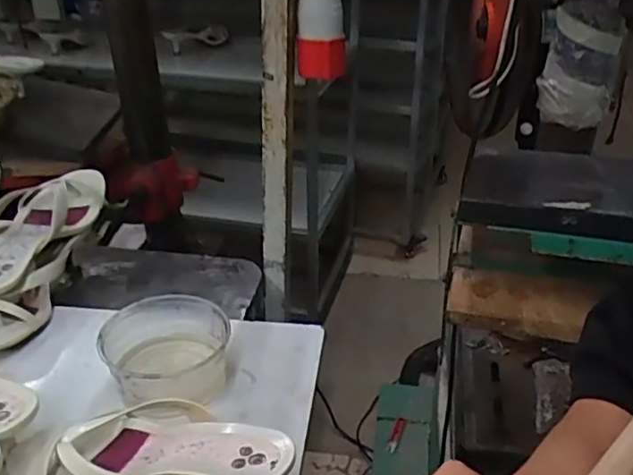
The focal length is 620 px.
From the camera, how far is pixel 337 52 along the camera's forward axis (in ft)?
2.280

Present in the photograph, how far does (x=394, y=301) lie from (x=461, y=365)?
3.367 feet

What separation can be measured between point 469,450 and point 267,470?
0.462 metres

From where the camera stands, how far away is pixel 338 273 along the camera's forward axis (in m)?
2.070

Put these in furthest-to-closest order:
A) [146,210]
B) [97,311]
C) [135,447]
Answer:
[146,210]
[97,311]
[135,447]

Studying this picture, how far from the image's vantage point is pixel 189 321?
0.640 meters

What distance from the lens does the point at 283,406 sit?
0.585m

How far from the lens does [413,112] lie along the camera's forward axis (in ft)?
6.873

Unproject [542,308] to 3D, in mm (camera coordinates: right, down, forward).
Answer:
(222, 69, 591)

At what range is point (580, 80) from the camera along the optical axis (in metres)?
0.826

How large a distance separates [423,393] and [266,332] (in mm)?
833

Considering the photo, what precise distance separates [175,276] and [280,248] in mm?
137

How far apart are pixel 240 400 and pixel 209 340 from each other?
78mm

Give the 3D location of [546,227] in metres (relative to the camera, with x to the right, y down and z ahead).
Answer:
(0.203, -0.009, 0.531)

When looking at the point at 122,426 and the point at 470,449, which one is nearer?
the point at 122,426

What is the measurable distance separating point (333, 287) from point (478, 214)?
1.447 m

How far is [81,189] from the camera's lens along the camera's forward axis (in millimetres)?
794

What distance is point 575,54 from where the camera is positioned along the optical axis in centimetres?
82.1

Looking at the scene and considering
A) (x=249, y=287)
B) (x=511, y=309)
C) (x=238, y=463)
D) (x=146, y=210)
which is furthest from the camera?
(x=146, y=210)

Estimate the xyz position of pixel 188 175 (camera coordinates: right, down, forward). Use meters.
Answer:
(-0.230, -0.110, 1.125)

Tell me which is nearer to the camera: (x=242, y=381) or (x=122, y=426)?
(x=122, y=426)

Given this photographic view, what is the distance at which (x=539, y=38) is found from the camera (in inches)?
45.81

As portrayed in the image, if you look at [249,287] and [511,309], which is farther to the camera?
[249,287]
